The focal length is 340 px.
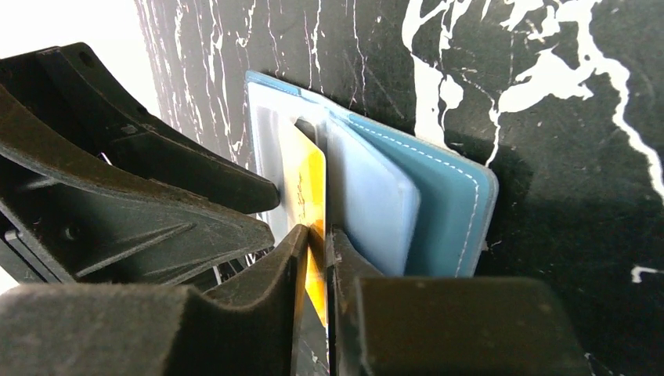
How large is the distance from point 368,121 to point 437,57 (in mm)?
31

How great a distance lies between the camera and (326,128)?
0.133 m

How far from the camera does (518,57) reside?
7.6 cm

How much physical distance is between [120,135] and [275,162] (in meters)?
0.075

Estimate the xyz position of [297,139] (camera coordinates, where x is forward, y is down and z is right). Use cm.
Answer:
(14.7, -2.3, -1.5)

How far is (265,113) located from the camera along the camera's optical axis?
7.08 inches

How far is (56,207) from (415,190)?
0.136 metres

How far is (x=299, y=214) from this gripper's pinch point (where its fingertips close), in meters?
0.015

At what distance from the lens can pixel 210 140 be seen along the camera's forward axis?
1.080 ft

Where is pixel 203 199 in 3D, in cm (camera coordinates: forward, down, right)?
(14.6, 0.3, -5.6)

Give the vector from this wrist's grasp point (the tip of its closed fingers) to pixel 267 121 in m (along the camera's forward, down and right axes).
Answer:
(0.030, -0.054, -0.027)

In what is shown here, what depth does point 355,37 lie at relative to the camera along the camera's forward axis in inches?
4.69

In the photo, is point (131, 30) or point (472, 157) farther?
point (131, 30)

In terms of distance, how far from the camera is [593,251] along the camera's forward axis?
0.239 ft

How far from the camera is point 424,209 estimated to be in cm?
10.1

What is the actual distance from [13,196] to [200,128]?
243mm

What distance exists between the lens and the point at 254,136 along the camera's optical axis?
0.203 metres

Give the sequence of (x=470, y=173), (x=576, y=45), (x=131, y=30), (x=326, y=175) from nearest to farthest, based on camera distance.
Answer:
(x=576, y=45) < (x=470, y=173) < (x=326, y=175) < (x=131, y=30)

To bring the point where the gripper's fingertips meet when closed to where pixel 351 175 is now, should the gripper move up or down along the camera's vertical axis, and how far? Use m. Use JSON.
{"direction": "up", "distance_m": 0.024}

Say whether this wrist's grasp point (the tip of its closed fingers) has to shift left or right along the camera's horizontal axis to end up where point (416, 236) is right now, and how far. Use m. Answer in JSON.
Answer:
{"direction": "right", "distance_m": 0.034}

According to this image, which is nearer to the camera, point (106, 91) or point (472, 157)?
point (472, 157)

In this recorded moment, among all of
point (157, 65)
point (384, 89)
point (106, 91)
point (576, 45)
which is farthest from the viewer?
point (157, 65)

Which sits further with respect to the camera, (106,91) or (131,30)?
(131,30)

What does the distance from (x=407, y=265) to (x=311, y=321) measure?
0.447ft

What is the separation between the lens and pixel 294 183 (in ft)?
0.529

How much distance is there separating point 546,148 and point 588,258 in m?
0.026

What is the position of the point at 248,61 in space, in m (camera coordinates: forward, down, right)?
(0.202, -0.078, -0.050)
